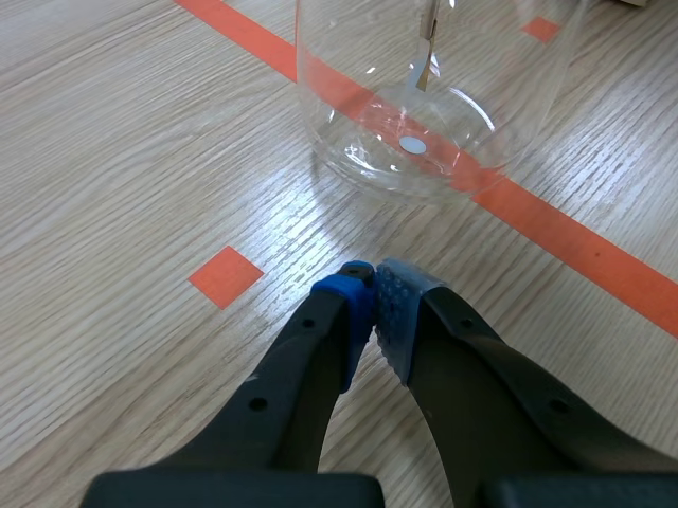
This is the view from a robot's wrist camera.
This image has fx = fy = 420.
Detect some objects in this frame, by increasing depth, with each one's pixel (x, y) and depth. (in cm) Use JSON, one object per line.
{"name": "orange tape", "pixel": [648, 292], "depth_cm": 14.3}
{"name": "orange tape", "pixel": [226, 276], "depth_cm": 15.0}
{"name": "clear plastic cup", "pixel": [429, 101], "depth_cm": 19.4}
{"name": "orange tape", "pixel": [542, 29], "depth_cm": 22.2}

